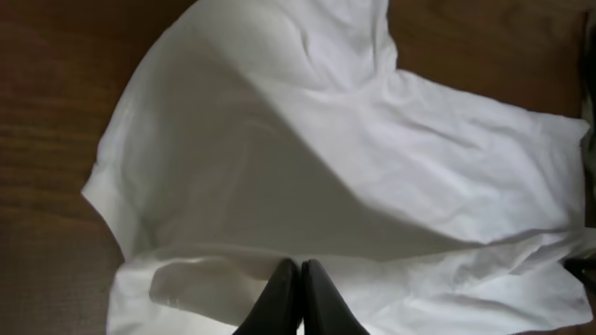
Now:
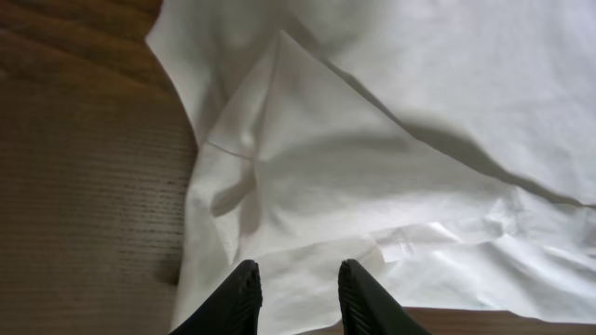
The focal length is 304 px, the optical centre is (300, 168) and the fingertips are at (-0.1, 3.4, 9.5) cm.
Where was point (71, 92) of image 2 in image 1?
[20, 235]
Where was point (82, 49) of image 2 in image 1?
[32, 204]
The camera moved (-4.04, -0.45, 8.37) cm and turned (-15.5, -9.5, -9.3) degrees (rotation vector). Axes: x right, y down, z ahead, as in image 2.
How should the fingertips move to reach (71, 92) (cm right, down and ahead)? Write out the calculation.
Same point in image 1: (20, 235)
Lens distortion: small
Without the rotation = (20, 235) rotated by (15.5, 9.5, 9.3) degrees = (102, 112)
Parallax in x = 102 - 71 = 31 px
Pixels from centre = 102 - 300 = -198 px
Depth = (focal length · move right - pixels from centre · move ahead) / parallax = (304 · (-4.04) - (-198) · 8.37) / 31 = (-1228.16 - (-1657.26)) / 31 = 429.1 / 31 = 13.8 cm
Right of the camera ≈ -10.6 cm
Down from the camera ≈ -3.5 cm
Offset = (right, down, depth) - fingertips = (-10.6, -3.5, 13.8) - (-0.1, 3.4, 9.5) = (-10.5, -6.9, 4.3) cm
Between the fingers? no
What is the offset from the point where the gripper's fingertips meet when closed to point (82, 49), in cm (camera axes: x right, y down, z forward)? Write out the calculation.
Same point in image 1: (32, 204)
Lens distortion: small
Without the rotation = (32, 204) rotated by (15.5, 9.5, 9.3) degrees = (110, 86)
Parallax in y = 86 - 49 = 37 px
Pixels from centre = 86 - 168 = -82 px
Depth = (focal length · move down - pixels from centre · move ahead) / parallax = (304 · (-0.45) - (-82) · 8.37) / 37 = (-136.8 - (-686.34)) / 37 = 549.54 / 37 = 14.9 cm
Right of the camera ≈ -10.9 cm
Down from the camera ≈ -5.9 cm
Offset = (right, down, depth) - fingertips = (-10.9, -5.9, 14.9) - (-0.1, 3.4, 9.5) = (-10.8, -9.3, 5.4) cm
Between the fingers? no
